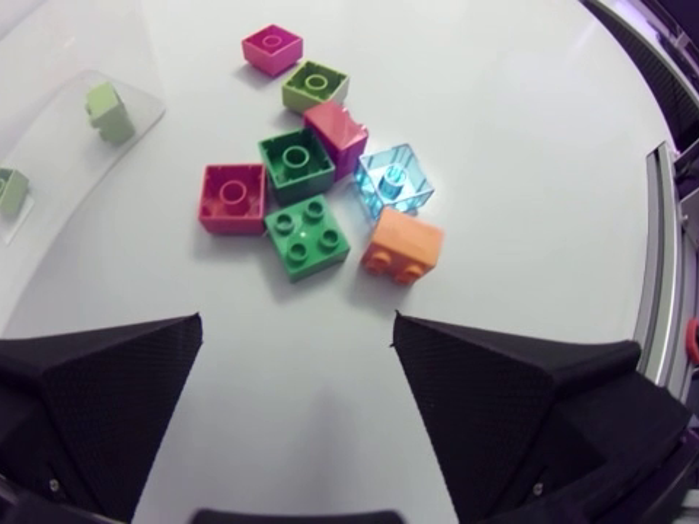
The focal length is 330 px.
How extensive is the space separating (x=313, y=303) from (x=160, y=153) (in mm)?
134

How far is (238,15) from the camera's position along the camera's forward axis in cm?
22.5

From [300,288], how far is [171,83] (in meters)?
0.18

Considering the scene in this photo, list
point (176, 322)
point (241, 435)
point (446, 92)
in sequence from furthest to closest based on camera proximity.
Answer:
1. point (446, 92)
2. point (241, 435)
3. point (176, 322)

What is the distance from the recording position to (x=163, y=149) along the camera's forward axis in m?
0.18

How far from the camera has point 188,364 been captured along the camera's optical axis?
0.308 ft

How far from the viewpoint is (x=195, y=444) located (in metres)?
0.13

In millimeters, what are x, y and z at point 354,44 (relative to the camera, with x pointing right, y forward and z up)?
(10, 225, 174)

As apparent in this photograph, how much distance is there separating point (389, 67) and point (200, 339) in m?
0.23

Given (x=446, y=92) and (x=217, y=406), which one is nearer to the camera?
(x=217, y=406)

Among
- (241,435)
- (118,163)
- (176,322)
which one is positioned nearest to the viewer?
(176,322)

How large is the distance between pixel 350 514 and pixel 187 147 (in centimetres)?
23.3

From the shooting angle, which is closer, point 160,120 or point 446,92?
point 160,120

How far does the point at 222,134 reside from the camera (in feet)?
0.61

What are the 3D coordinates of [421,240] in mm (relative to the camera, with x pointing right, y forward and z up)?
(33, 148, 9)

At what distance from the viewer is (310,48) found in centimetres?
21.7

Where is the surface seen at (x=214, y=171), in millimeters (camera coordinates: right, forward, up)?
(-69, 156, 47)

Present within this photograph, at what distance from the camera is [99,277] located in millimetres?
149

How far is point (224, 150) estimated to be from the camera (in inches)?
7.15

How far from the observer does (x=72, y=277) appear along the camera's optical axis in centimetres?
14.5

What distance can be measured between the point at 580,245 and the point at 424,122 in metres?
0.14

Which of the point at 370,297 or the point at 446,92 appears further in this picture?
the point at 446,92

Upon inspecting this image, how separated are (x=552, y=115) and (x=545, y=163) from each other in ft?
0.22
